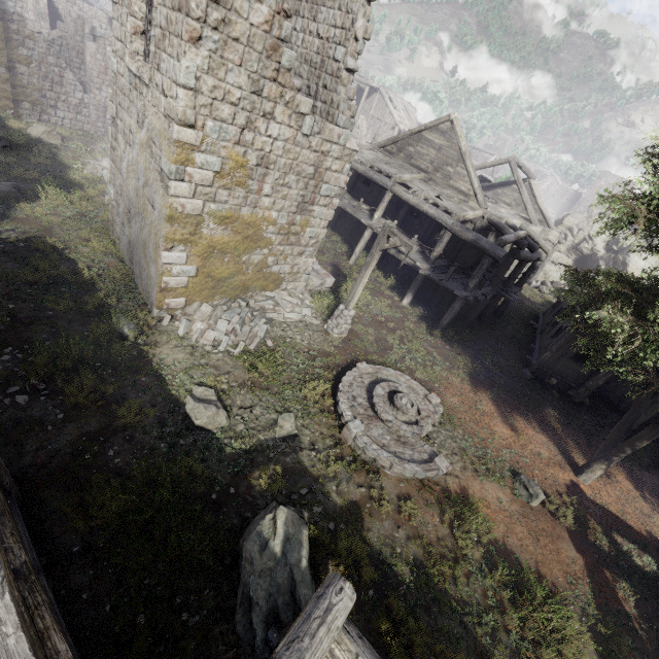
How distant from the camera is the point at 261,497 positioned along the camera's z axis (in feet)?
24.2

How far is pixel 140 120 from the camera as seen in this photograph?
9477 mm

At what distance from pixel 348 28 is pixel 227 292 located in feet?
31.2

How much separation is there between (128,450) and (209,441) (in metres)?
1.69

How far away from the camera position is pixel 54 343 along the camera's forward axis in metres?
8.27

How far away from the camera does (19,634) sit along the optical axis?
96.0 inches

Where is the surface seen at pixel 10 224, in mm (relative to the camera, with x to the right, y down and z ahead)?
(-11833, -3881, 12234)

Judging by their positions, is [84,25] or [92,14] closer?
[84,25]

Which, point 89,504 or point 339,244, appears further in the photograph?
point 339,244

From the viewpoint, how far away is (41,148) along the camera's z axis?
1789cm

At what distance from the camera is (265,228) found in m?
11.2

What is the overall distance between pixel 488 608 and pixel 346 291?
13.0 m

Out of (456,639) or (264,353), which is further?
(264,353)

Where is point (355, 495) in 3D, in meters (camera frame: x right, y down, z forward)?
(0.65, 4.14, 8.20)

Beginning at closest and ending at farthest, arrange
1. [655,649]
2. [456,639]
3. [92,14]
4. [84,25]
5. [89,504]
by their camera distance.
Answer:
[89,504]
[456,639]
[655,649]
[84,25]
[92,14]

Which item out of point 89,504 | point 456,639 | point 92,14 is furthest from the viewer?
point 92,14

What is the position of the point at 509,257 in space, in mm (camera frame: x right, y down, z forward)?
(8904, -3546, 16328)

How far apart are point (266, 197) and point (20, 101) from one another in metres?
22.2

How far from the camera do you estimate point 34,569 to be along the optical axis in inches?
185

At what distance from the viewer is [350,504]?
7996 mm

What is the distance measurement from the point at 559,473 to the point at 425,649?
828 centimetres

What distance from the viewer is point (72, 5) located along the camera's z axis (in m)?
31.7

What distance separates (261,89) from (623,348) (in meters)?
11.9
